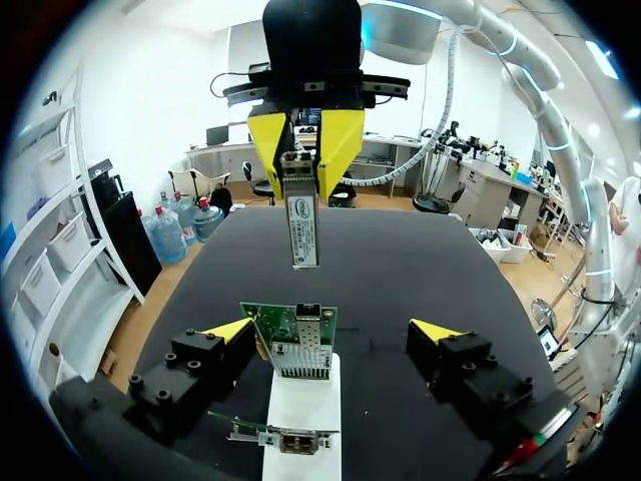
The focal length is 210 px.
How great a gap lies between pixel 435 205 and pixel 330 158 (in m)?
1.704

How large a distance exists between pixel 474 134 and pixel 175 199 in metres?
3.644

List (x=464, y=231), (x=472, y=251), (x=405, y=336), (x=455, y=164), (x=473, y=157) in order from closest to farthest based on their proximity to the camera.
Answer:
(x=405, y=336), (x=472, y=251), (x=464, y=231), (x=473, y=157), (x=455, y=164)

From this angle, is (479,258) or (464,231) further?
(464,231)

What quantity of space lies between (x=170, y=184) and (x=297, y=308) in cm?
253.6

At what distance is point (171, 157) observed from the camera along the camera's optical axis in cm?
172.4

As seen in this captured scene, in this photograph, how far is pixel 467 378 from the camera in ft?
0.164

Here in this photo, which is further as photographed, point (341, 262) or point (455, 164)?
point (455, 164)

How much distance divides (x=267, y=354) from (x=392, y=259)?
31.1cm

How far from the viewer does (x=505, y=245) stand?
1465mm

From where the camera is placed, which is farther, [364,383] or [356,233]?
[356,233]

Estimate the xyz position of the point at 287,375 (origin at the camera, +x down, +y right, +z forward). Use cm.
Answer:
(14.3, -4.7, 19.7)

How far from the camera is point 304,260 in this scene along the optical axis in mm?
104

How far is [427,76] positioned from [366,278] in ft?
9.789

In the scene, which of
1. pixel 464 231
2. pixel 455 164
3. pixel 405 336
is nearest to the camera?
pixel 405 336

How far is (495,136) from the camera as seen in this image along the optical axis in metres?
2.042

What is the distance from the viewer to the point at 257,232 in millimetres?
474

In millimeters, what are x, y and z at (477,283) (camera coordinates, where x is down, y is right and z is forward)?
(78, 299, 350)

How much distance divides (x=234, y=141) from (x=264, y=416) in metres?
2.595

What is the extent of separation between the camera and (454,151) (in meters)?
1.698

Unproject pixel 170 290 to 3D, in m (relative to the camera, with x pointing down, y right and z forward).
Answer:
(0.330, -1.171, 1.195)

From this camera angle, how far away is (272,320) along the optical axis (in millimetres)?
138

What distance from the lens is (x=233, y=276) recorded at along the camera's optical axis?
0.356 m
